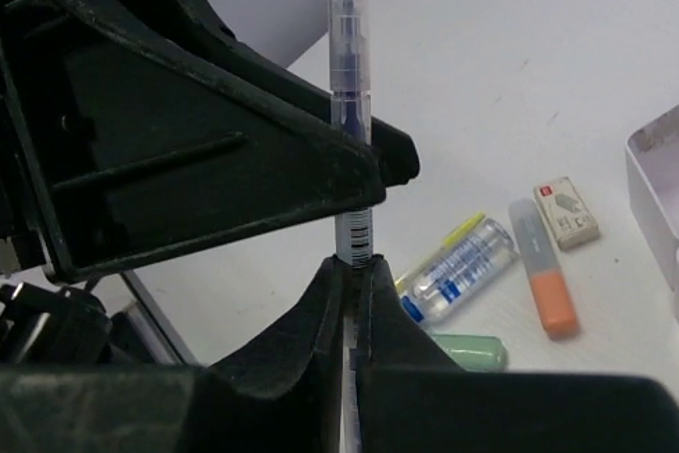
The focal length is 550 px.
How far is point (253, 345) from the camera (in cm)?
8.9
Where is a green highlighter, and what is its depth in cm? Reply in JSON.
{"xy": [478, 353], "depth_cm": 38.2}
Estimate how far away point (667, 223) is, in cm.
32.8
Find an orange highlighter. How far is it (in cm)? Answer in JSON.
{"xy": [554, 305], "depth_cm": 37.8}
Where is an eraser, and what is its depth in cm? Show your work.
Location: (574, 227)
Endpoints: (553, 180), (581, 244)
Apparent size = sqrt((581 - 553)^2 + (244 - 180)^2) = 70 px
Physical size ≈ 5.7 cm
Distance = focal length * physical size / apparent size = 550 * 5.7 / 70 = 44.8 cm
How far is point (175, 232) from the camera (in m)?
0.140
